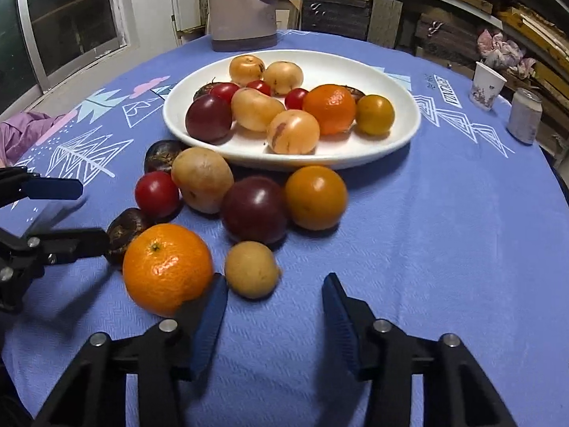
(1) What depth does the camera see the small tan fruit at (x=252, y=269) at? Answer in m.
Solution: About 0.113m.
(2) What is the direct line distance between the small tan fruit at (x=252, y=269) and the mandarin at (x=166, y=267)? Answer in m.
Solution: About 0.039m.
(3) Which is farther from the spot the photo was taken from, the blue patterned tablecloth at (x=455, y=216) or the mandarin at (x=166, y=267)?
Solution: The blue patterned tablecloth.
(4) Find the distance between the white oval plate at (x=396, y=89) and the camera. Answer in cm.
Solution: About 22.0cm.
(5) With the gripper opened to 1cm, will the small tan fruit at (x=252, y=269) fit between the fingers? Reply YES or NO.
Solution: NO.
